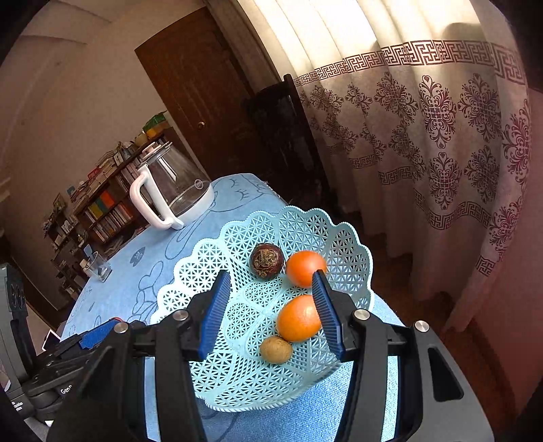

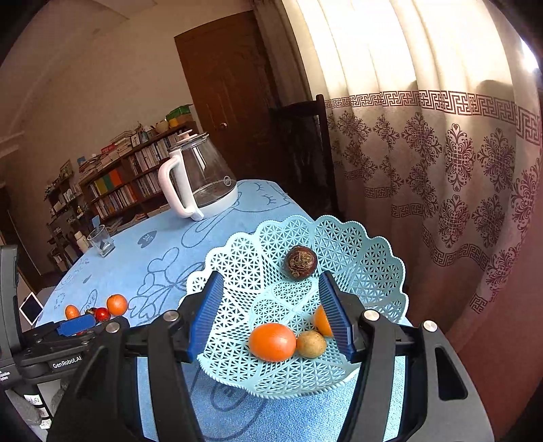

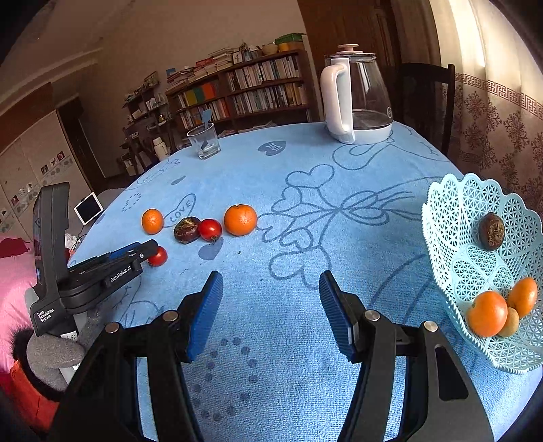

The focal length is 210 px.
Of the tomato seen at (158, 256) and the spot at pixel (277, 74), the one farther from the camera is the spot at pixel (277, 74).
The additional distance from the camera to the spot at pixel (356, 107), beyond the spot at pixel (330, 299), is twenty-four centimetres.
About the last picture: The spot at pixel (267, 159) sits thirty-nine centimetres from the camera.
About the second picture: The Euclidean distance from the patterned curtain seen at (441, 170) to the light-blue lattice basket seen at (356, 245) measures thirty-nine centimetres.
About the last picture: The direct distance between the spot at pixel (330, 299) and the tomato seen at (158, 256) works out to twenty-two centimetres.
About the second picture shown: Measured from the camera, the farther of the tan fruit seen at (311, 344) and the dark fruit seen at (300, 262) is the dark fruit.
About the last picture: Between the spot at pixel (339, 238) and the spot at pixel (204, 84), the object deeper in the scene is the spot at pixel (204, 84).
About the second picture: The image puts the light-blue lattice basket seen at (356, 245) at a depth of twenty-two centimetres.
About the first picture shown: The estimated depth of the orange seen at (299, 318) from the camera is fifteen centimetres.
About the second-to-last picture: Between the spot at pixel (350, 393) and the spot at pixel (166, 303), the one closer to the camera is the spot at pixel (350, 393).
